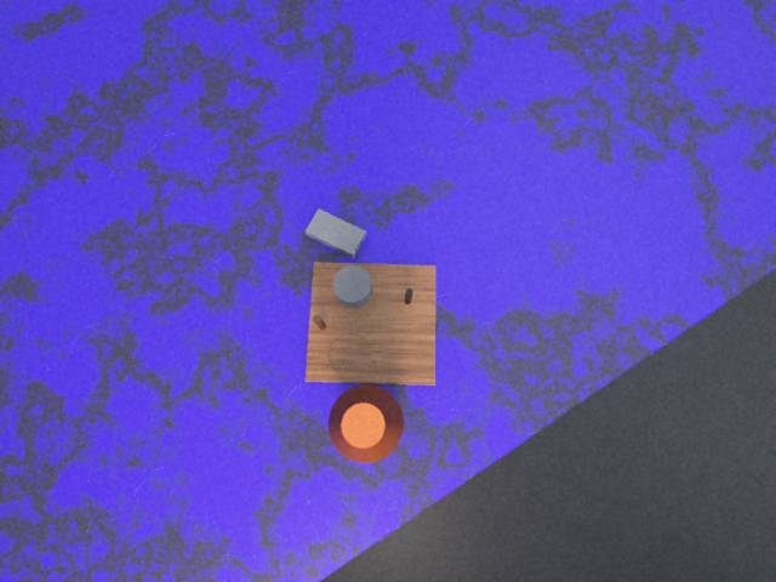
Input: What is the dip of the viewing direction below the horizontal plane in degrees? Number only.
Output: 76
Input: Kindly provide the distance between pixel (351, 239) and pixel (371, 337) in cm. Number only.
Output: 10.9
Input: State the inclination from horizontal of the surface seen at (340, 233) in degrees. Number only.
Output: 0
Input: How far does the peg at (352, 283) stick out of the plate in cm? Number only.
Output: 2.9
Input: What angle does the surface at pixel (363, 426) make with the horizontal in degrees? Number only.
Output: 0
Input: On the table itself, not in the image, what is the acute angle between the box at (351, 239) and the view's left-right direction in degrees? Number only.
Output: 27
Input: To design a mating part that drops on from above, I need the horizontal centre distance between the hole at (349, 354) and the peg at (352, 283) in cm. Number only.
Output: 6.8
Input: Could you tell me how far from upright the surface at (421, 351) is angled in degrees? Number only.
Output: 90
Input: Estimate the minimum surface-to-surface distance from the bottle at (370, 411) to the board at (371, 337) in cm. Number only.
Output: 0.6
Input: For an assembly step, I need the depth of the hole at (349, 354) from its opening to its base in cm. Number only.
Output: 0.3
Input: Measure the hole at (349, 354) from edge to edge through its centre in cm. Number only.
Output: 4.5
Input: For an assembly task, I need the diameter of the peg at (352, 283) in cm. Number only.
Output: 3.8
